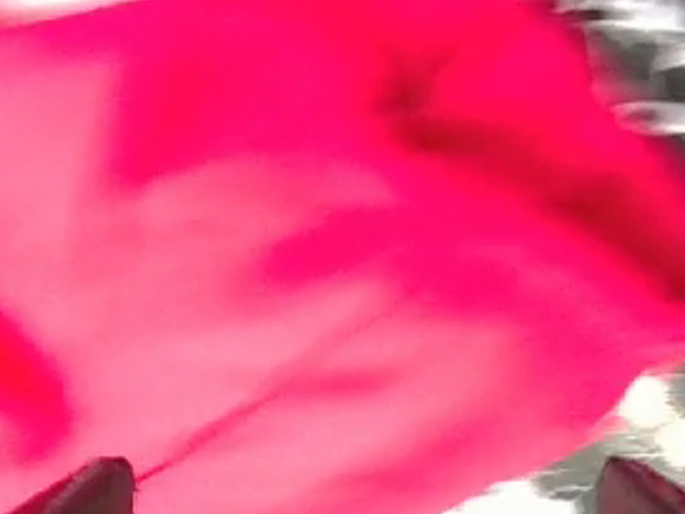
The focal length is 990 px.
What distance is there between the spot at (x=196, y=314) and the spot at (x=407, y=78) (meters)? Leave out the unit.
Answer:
0.078
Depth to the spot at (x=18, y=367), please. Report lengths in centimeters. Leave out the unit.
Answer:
25.5
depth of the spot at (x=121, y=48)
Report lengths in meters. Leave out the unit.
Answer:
0.205
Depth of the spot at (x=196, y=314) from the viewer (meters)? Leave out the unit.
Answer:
0.231
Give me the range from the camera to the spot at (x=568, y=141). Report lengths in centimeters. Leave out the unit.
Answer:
18.5
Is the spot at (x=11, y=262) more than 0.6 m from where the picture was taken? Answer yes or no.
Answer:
No.
